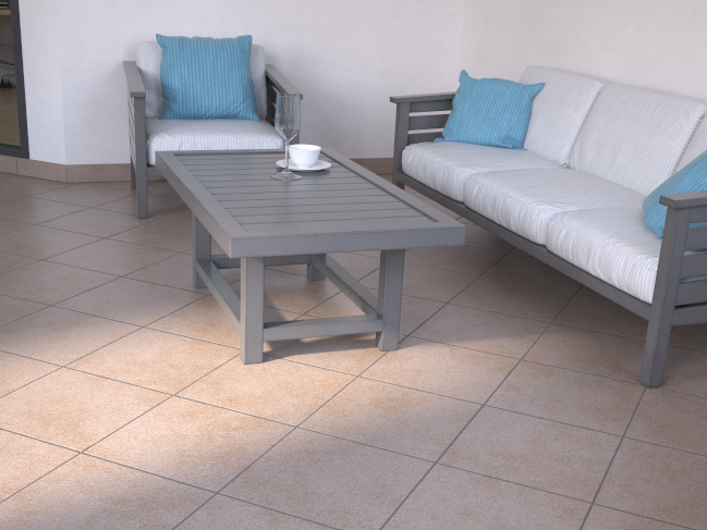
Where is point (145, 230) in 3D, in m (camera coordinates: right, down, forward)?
(-0.95, -0.16, 4.42)

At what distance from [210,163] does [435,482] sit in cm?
170

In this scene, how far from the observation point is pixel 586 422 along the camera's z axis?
2704 mm

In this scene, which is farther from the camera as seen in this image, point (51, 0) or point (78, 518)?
point (51, 0)

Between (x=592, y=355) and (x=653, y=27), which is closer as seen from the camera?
(x=592, y=355)

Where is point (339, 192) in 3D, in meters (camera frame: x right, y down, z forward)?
(-0.05, -0.24, 3.24)

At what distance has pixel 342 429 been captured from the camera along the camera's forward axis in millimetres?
2595

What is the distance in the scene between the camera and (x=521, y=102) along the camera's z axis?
14.8 ft

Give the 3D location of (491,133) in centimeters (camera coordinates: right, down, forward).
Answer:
(64, -61, 451)

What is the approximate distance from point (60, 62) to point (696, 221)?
350cm

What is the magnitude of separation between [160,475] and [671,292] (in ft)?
5.18

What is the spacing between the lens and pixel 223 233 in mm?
2690

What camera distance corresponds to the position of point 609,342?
10.9 feet

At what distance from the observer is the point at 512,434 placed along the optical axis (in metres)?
2.61

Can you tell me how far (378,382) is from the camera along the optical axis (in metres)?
2.91

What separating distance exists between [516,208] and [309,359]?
1095 mm

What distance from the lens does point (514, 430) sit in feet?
8.65

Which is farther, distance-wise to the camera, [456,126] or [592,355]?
[456,126]

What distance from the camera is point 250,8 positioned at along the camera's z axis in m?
5.32

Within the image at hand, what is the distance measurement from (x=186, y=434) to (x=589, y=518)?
104 cm

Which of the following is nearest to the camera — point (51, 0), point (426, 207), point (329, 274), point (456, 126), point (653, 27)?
point (426, 207)

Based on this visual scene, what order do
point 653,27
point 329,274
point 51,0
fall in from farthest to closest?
point 51,0 → point 653,27 → point 329,274

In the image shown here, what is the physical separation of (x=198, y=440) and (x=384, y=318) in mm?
842
